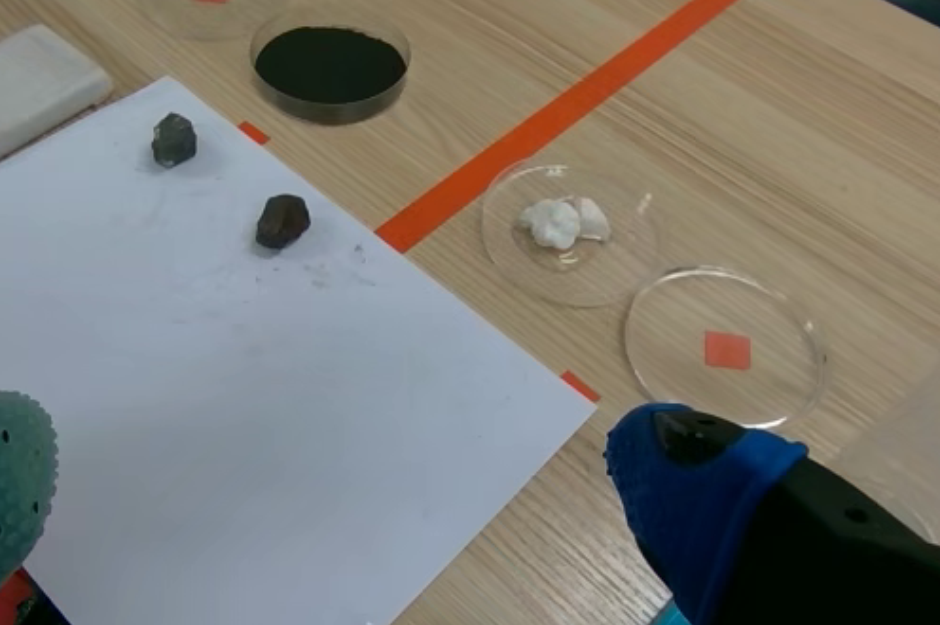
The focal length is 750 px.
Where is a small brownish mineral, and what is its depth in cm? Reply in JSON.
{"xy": [285, 220], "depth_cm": 34.3}
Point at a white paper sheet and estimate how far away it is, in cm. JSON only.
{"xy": [298, 425], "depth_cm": 31.0}
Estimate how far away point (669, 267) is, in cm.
36.1
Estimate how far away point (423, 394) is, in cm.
32.0
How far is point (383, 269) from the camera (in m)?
0.350
